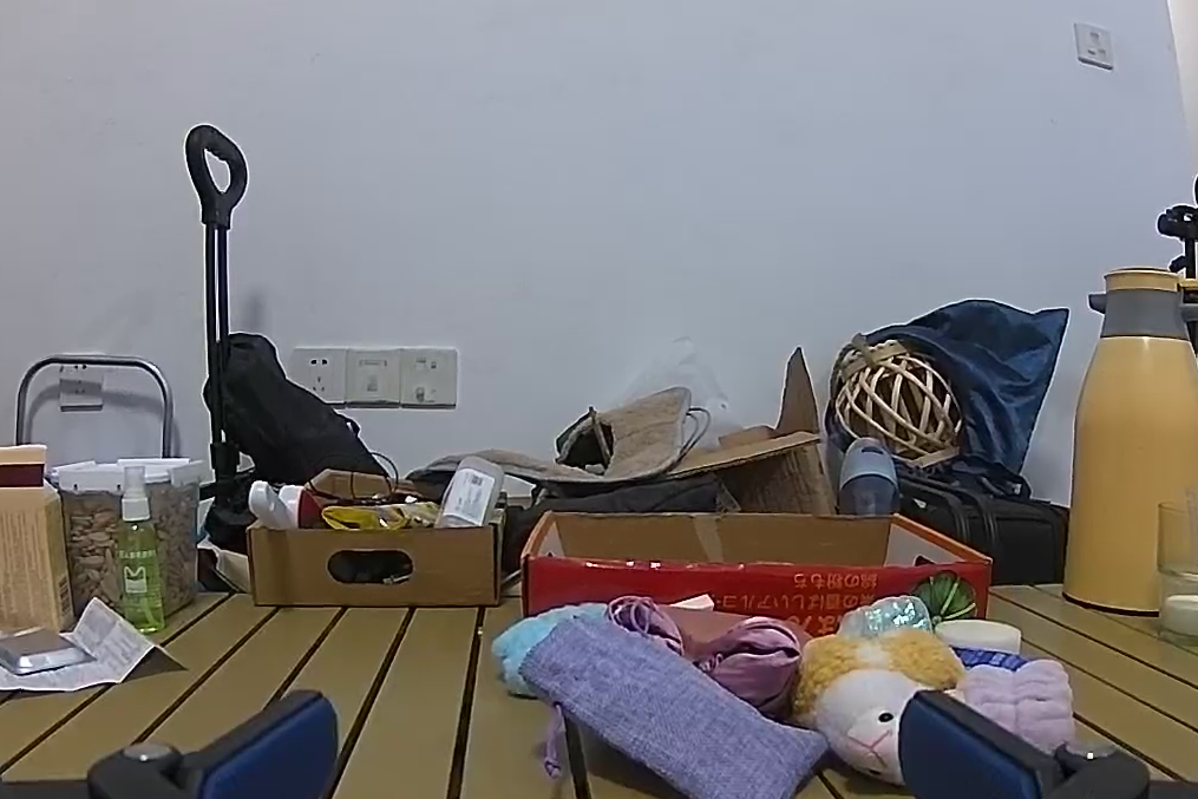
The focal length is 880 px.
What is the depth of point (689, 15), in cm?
128.9
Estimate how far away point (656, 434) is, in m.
1.021
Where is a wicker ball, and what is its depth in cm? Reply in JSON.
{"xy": [891, 394], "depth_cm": 122.2}
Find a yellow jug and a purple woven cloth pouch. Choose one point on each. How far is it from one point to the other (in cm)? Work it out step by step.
Yellow jug: at (1146, 432), depth ≈ 66.8 cm
Purple woven cloth pouch: at (740, 763), depth ≈ 36.7 cm
Difference in the image plane ≈ 43.7 cm
Depth difference = 66.8 − 36.7 = 30.1 cm
Straight-line distance = √(difference in the image plane² + depth difference²) = √(43.7² + 30.1²) = 53.1 cm
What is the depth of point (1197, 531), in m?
0.578
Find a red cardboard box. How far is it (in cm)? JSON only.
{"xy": [805, 570], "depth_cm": 57.7}
